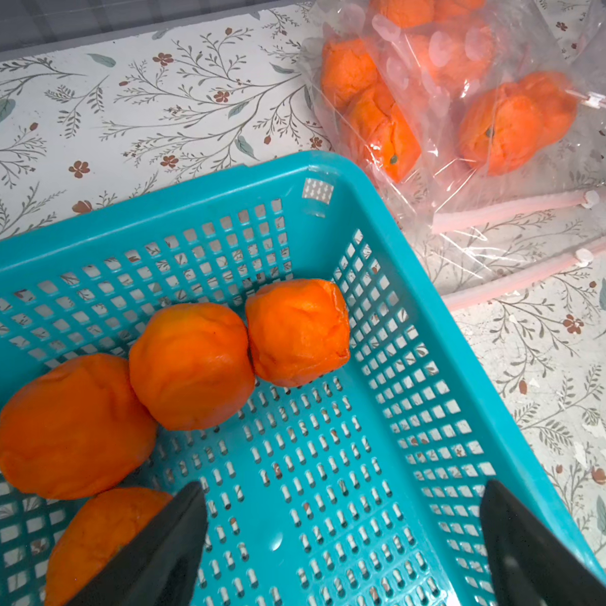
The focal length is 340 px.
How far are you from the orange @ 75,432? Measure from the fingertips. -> 15cm
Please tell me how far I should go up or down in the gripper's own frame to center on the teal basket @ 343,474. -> down: 12cm
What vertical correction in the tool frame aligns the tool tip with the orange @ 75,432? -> down: 4cm
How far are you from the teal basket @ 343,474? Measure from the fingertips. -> 15cm
